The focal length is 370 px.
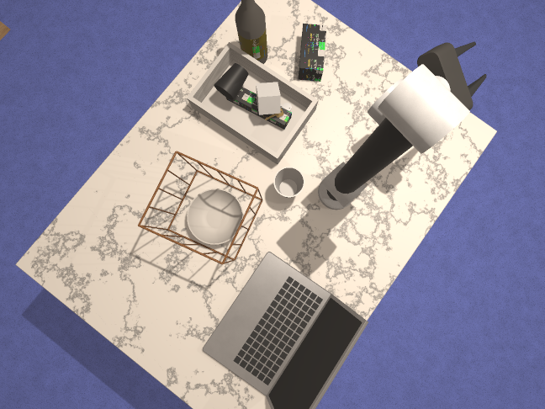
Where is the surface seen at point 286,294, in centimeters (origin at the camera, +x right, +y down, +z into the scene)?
(3.9, 24.2, 100.9)

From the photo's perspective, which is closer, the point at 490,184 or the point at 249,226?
the point at 249,226

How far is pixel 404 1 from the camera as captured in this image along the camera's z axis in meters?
2.057

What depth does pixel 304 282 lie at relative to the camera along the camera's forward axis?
101.2 centimetres

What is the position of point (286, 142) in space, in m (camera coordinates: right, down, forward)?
(0.038, -0.167, 0.992)

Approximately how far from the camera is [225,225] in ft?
3.418

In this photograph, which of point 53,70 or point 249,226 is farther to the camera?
point 53,70

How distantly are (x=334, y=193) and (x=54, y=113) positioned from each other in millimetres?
1792

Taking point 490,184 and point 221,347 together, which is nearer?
point 221,347

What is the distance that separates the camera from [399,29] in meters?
2.039

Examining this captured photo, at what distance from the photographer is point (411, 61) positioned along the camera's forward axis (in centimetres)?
201.7

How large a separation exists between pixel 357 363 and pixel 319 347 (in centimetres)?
108.0

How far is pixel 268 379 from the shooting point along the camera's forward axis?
986mm

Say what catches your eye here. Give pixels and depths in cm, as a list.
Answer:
- cup (231,82): 98.2 cm
- cube (268,98): 96.0 cm
- bowl (214,216): 104.5 cm

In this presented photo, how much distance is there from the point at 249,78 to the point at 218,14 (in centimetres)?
122.5

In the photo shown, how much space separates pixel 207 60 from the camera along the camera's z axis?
1.101 metres

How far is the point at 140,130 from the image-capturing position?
1081 mm

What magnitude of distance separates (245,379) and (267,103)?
0.728m
